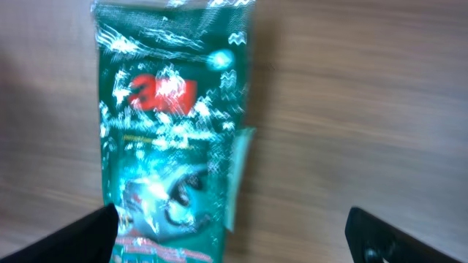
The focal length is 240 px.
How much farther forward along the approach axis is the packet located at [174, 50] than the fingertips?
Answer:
13.0 centimeters in the pointing direction.
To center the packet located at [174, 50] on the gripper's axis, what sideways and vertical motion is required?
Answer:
You'd move 4.7 centimeters to the left and 5.0 centimeters up.
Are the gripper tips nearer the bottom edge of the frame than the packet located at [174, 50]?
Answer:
Yes.
